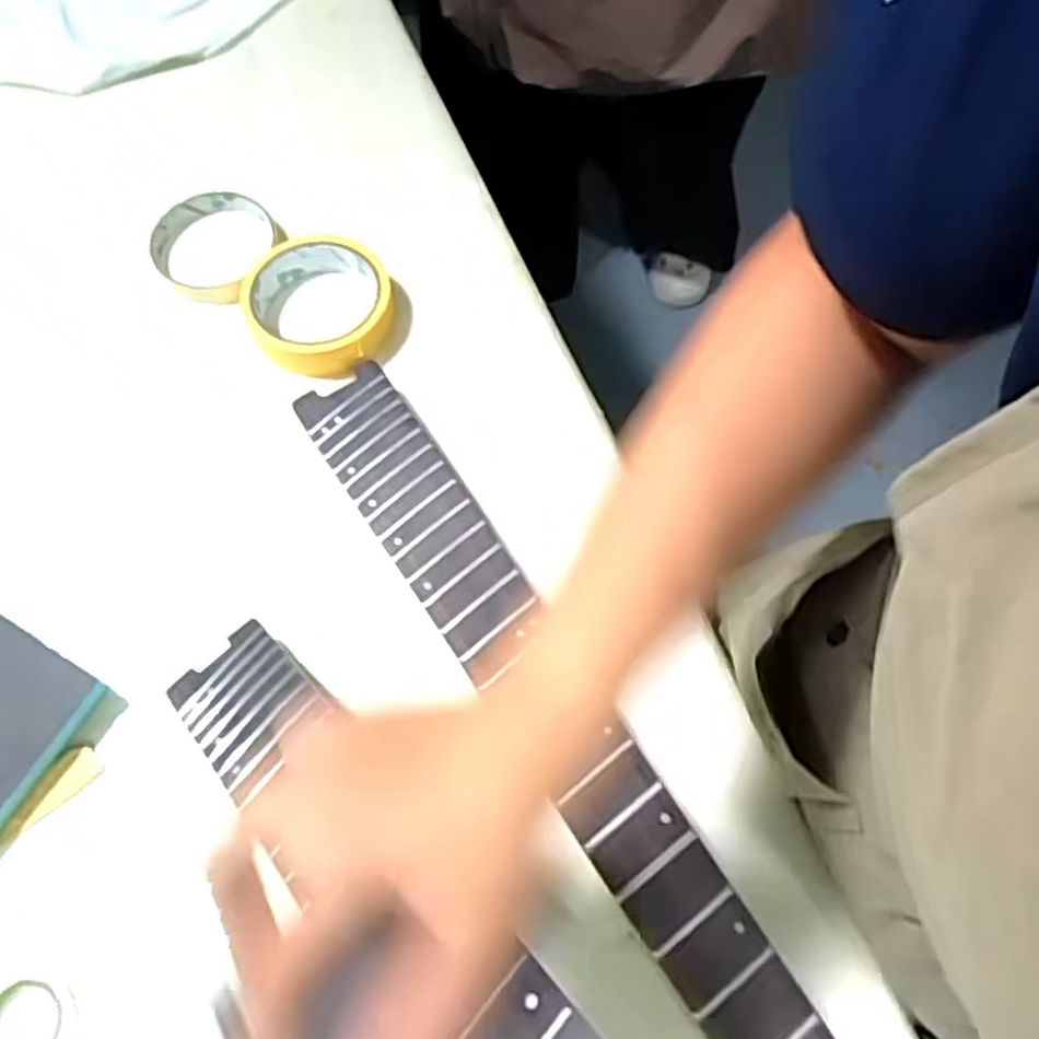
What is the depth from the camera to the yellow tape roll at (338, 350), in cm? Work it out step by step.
Edges: (238, 303), (397, 303)
Actual size across the line of sight ≈ 9.8 cm
Apparent size = 397 - 238 = 159 px
Focal length ≈ 850 px
Depth = focal length · actual size / apparent size = 850 · 9.8 / 159 = 52.4 cm
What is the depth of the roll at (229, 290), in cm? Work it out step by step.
Edges: (248, 196), (175, 290)
Actual size across the line of sight ≈ 7.9 cm
Apparent size = √((248 - 175)² + (290 - 196)²) = 119 px
Depth = focal length · actual size / apparent size = 850 · 7.9 / 119 = 56.4 cm
